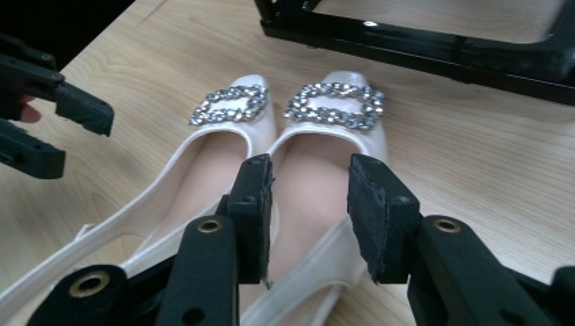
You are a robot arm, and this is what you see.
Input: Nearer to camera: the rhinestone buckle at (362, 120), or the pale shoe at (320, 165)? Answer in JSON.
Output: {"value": "rhinestone buckle"}
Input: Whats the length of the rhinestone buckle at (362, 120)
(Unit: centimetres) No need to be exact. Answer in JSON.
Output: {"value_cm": 6}
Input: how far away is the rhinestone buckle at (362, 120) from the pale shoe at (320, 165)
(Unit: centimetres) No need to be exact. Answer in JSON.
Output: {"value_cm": 4}
